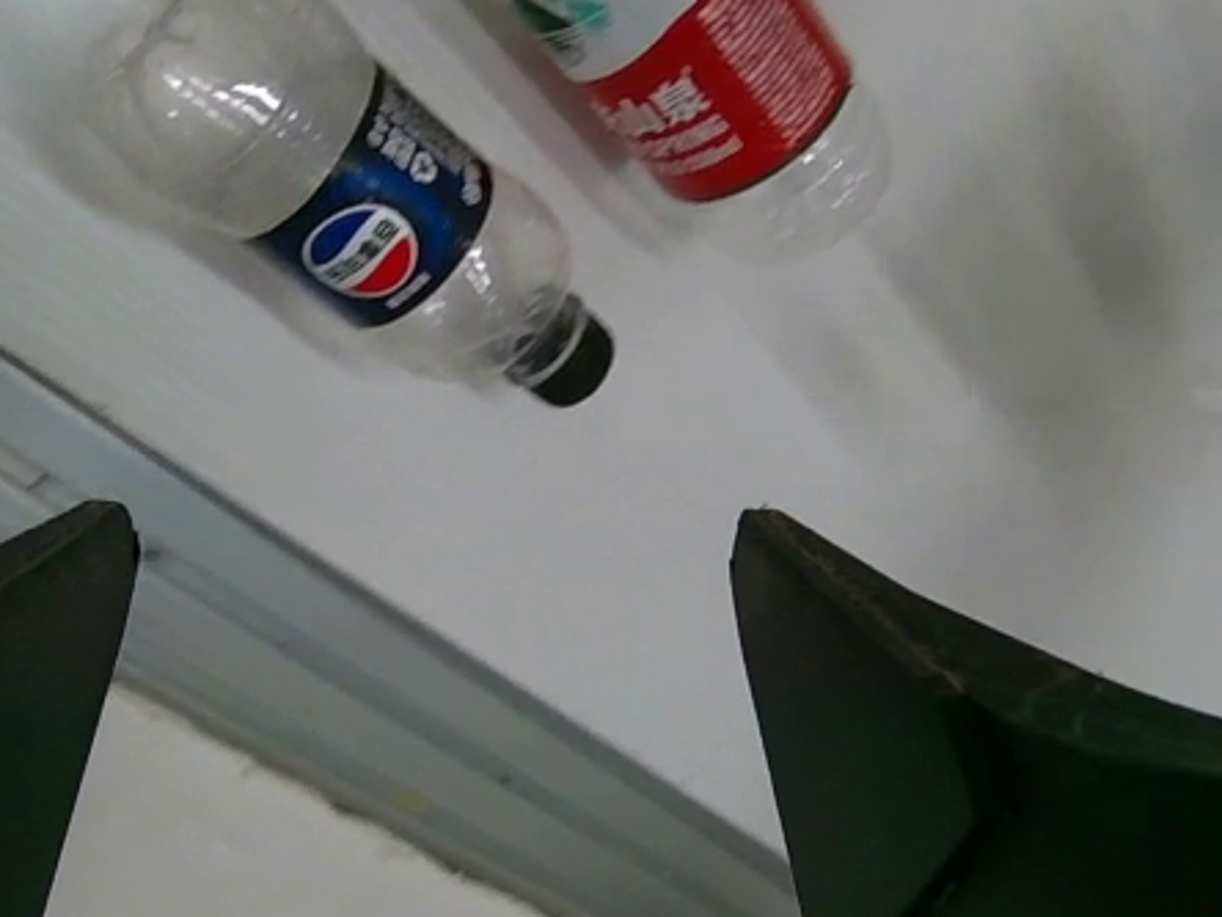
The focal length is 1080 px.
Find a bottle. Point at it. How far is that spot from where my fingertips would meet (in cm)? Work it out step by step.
Where the fingertips would meet: pixel (427, 528), depth ≈ 14.9 cm
Bottle: pixel (251, 119), depth ≈ 23.3 cm
Ahead = object depth - fingertip depth = 23.3 - 14.9 = 8.4 cm
Right of the fingertips ≈ -4.1 cm
Down from the fingertips ≈ -7.9 cm
Distance = √(ahead² + right² + down²) = √(8.4² + (-4.1)² + (-7.9)²) = 12.2 cm
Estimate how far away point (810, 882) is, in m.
0.116
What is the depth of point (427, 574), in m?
0.366
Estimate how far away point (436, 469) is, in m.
0.352
